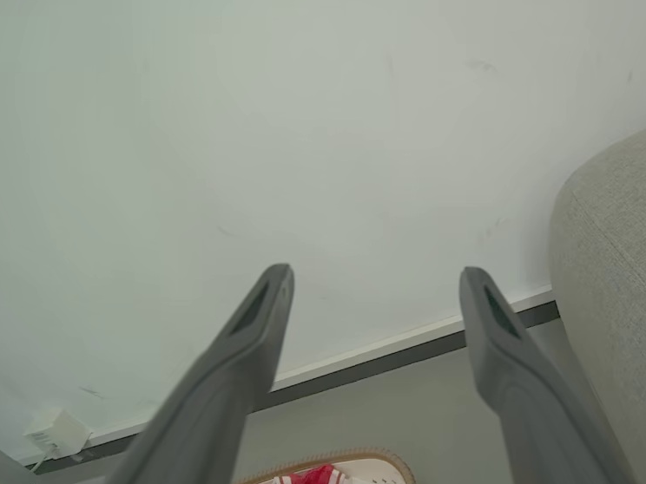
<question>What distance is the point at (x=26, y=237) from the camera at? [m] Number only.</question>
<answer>0.716</answer>
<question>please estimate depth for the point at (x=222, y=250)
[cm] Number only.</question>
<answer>68.2</answer>
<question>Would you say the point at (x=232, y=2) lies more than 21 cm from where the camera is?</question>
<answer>yes</answer>
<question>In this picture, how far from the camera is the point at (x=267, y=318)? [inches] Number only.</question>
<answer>3.5</answer>
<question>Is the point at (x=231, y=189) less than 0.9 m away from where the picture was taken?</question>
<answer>yes</answer>
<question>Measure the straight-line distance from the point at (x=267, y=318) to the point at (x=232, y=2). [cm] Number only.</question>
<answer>51.1</answer>
